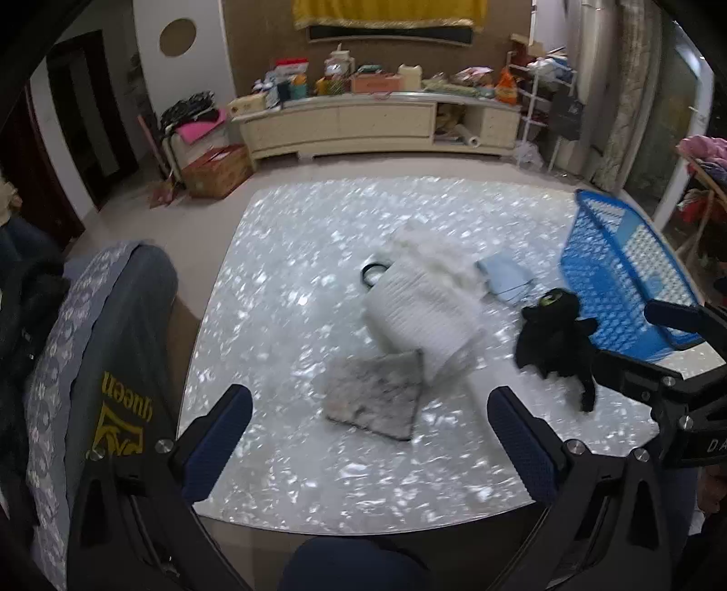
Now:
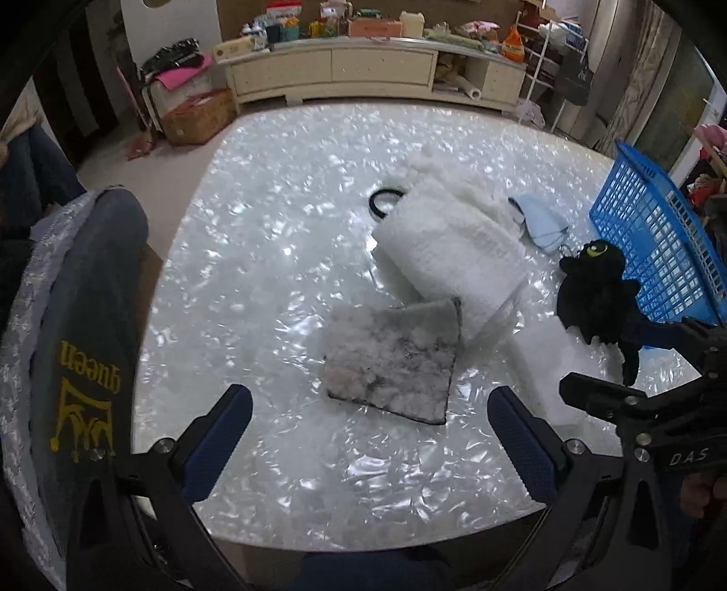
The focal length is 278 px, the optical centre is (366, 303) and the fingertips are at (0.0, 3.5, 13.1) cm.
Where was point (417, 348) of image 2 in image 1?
[391, 386]
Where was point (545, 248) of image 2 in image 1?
[508, 301]
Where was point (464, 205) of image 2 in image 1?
[433, 275]
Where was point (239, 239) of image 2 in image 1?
[262, 304]
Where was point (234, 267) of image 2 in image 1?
[259, 327]
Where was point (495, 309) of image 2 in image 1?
[448, 358]
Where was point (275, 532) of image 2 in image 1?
[284, 518]
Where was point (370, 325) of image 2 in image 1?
[357, 371]
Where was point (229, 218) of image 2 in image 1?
[254, 286]
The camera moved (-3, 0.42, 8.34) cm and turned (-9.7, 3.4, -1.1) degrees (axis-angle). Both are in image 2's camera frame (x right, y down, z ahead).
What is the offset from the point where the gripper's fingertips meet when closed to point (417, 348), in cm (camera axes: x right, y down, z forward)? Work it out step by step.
Match in image 1: (391, 386)
Lens distortion: small
With the camera's turn undone = (391, 386) rotated by (9.7, -3.4, 1.1) degrees = (373, 337)
Parallax in x = 373 - 417 = -44 px
Pixels from centre = 373 - 366 = 7 px
Depth = (focal length · move right - pixels from centre · move ahead) / parallax = (278 · (-3) - 7 · 8.34) / (-44) = (-834 - 58.38) / (-44) = -892.38 / (-44) = 20.3 cm
Right of the camera = (x - centre x) · depth / focal length = (417 - 366) · 20.3 / 278 = 3.7 cm
Down from the camera = (y - centre y) · depth / focal length = (348 - 303) · 20.3 / 278 = 3.3 cm
Offset = (right, down, depth) - fingertips = (3.7, 3.3, 20.3) - (0.0, 3.5, 13.1) = (3.7, -0.2, 7.2) cm
Is that point where the fingertips would close? no
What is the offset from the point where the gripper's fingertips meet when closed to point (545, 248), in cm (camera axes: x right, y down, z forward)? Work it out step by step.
Match in image 1: (508, 301)
Lens distortion: too large to triangulate
Depth by eye ≈ 26.1 cm
Right of the camera ≈ 20.0 cm
Down from the camera ≈ -6.2 cm
Offset = (right, down, depth) - fingertips = (20.0, -6.2, 26.1) - (0.0, 3.5, 13.1) = (20.0, -9.7, 13.0) cm
Is that point where the fingertips would close? no
